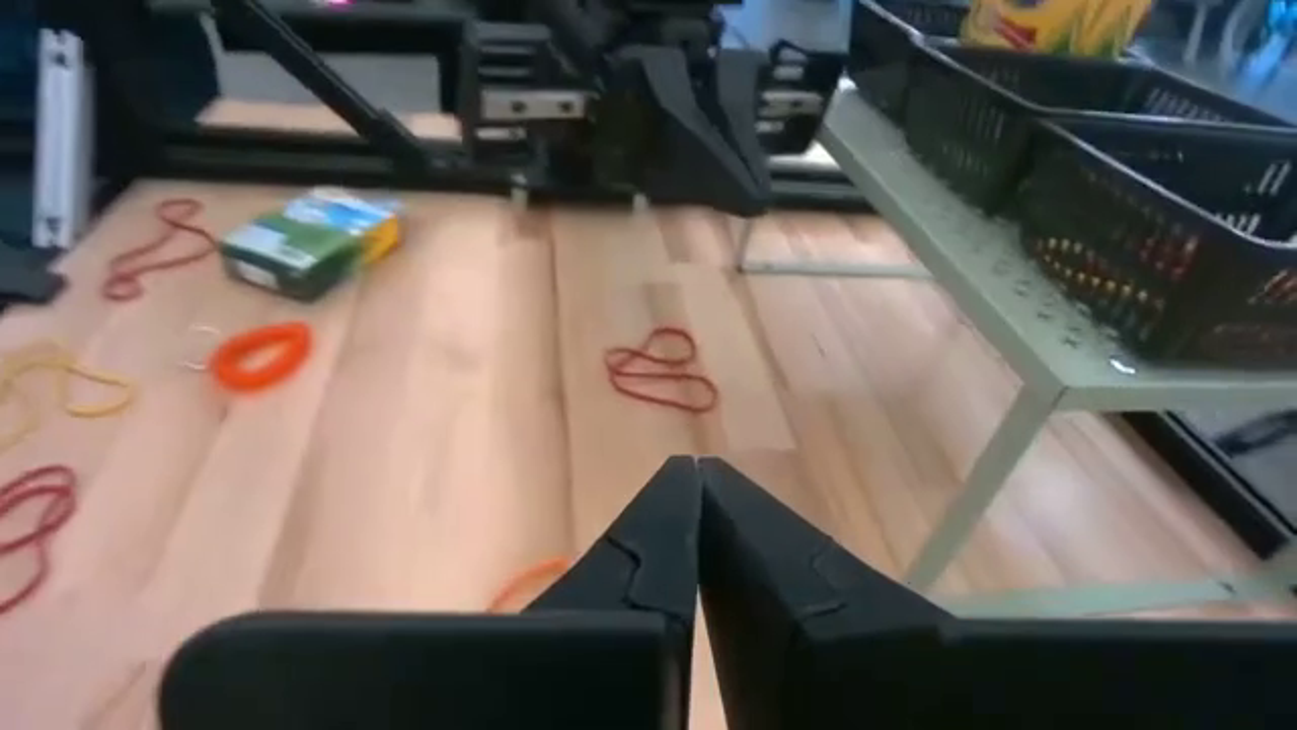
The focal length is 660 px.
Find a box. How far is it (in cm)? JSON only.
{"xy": [304, 246], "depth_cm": 44.1}
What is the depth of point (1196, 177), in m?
0.286
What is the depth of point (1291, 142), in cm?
28.4
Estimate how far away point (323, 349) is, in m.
0.405
